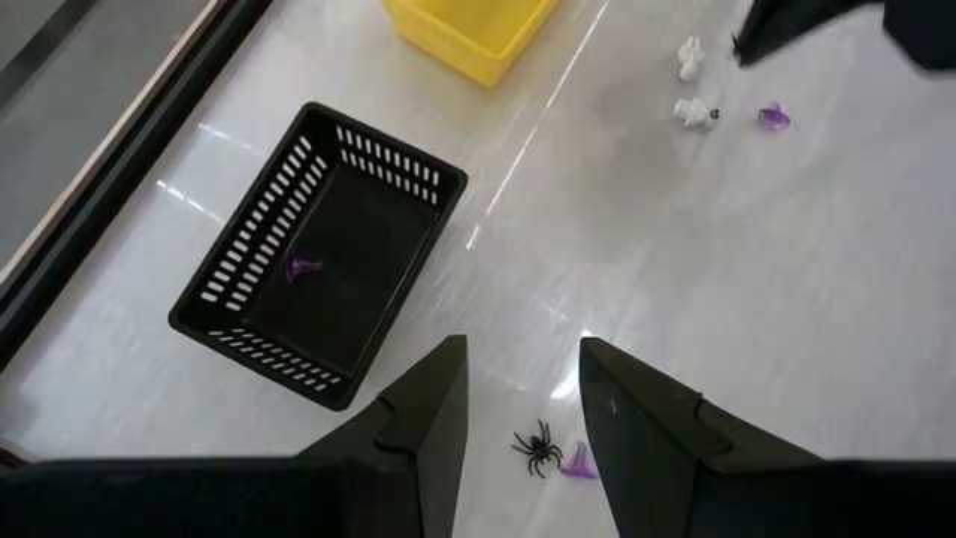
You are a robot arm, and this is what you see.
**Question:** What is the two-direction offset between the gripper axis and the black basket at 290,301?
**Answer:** The alignment correction needed for the black basket at 290,301 in the gripper's frame is 13.7 centimeters to the left and 7.0 centimeters down.

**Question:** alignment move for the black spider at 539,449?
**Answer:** Go 2.6 centimeters to the right and 15.4 centimeters down.

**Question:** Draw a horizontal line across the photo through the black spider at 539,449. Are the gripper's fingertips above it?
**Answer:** Yes.

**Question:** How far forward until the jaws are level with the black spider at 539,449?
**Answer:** The black spider at 539,449: 15.5 centimeters.

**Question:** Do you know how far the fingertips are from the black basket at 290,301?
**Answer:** Roughly 24.9 centimeters.

